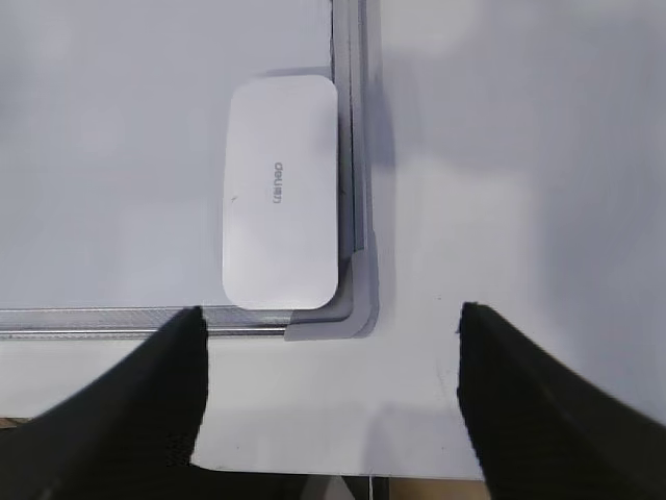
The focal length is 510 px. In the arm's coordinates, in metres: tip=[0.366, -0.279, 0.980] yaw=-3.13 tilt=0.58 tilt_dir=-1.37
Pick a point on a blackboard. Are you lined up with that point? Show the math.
Blackboard: at (359, 189)
Spot straight below the gripper: (360, 319)
Error right in the image ≈ 0.000 m
Error up in the image ≈ 0.074 m
Image right, in the arm's axes = (cos(yaw), sin(yaw)) = (cos(-3.13), sin(-3.13)) = (-1.000, -0.012)
Image up, in the arm's axes = (-sin(yaw), cos(yaw)) = (0.012, -1.000)
Move = error right × image right + error up × image up = 0.000 × (-1.000, -0.012) + 0.074 × (0.012, -1.000) = (0.001, -0.074) m
Target = tip + move = (0.366, -0.279) + (0.001, -0.074) = (0.367, -0.353) m
Length of the move = √(0.001² + (-0.074)²) = 0.074 m
Lined up (within 0.02 m)? 0.074 ≥ 0.02, so no
